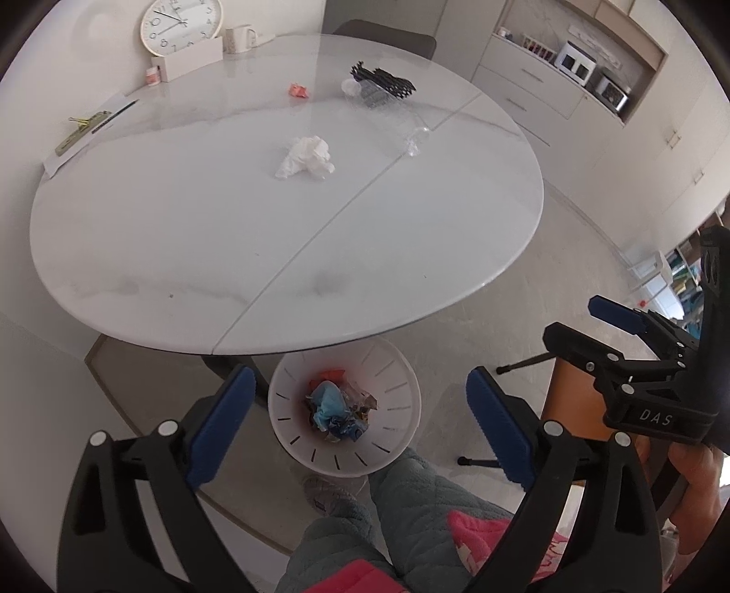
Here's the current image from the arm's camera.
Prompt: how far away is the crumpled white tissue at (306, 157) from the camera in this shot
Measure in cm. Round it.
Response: 31 cm

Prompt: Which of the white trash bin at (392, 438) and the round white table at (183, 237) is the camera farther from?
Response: the white trash bin

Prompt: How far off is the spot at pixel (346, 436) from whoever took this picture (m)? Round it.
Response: 0.59 m

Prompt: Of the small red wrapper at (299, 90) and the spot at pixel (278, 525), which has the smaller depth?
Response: the small red wrapper at (299, 90)

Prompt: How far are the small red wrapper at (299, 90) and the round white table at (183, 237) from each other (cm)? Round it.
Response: 36 cm

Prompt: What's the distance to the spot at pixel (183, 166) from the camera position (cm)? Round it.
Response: 30 cm

